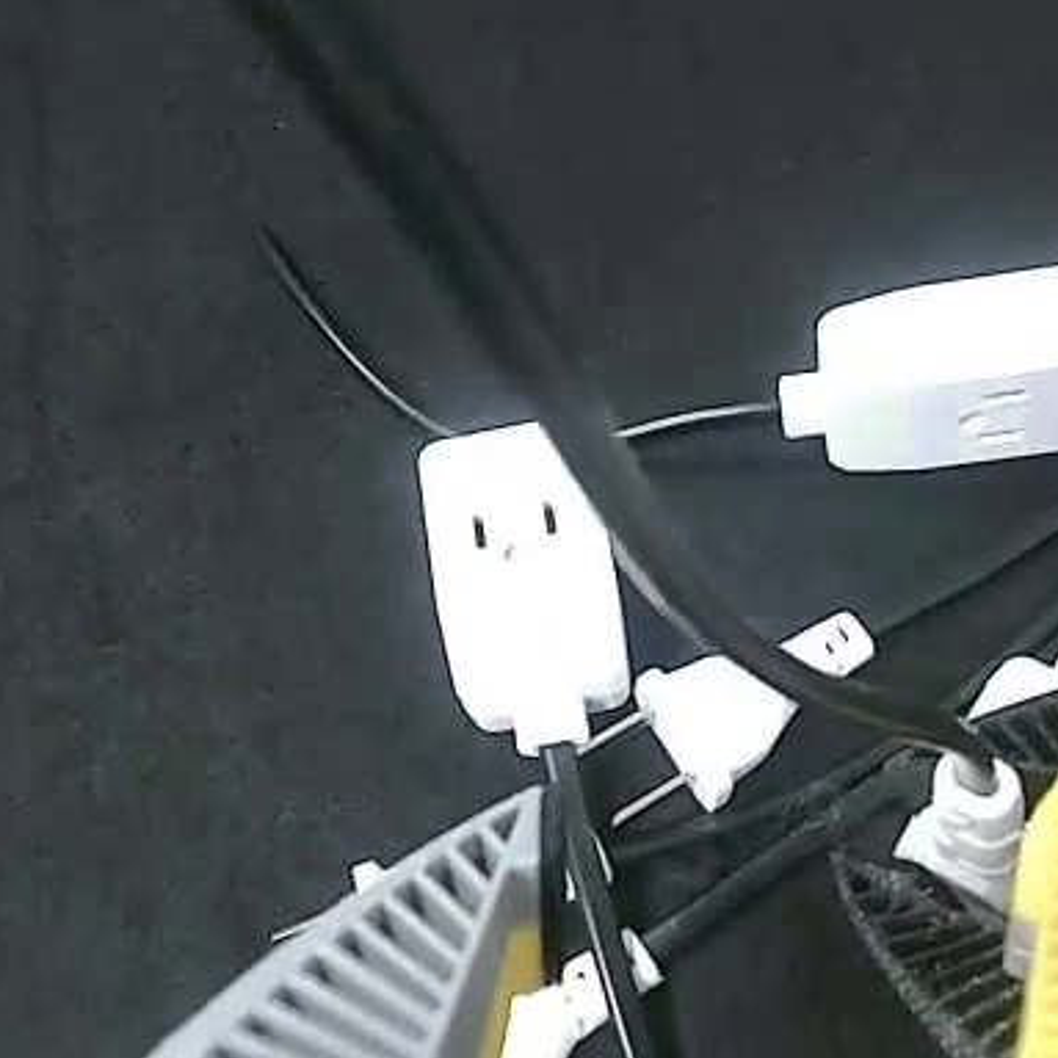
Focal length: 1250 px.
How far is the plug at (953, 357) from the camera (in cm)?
21.3
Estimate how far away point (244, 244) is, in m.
0.235
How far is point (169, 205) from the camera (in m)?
0.239
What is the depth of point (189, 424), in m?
0.224
